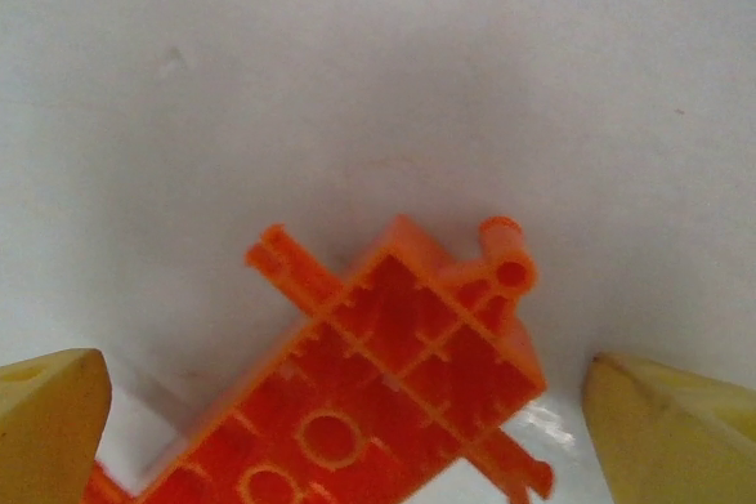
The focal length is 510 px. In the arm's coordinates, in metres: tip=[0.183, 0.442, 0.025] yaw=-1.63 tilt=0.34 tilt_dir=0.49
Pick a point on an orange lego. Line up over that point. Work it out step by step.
Orange lego: at (408, 366)
Spot straight below the gripper: (348, 377)
Error right in the picture ≈ 0.012 m
Error up in the picture ≈ 0.011 m
Picture right, in the arm's axes = (cos(yaw), sin(yaw)) = (cos(-1.63), sin(-1.63)) = (-0.059, -0.998)
Picture up, in the arm's axes = (-sin(yaw), cos(yaw)) = (0.998, -0.059)
Move = error right × picture right + error up × picture up = 0.012 × (-0.059, -0.998) + 0.011 × (0.998, -0.059) = (0.010, -0.013) m
Target = tip + move = (0.183, 0.442) + (0.010, -0.013) = (0.193, 0.429) m
Distance to move = √(0.010² + (-0.013)²) = 0.016 m
Already lined up (within 0.02 m)? 0.016 < 0.02, so yes
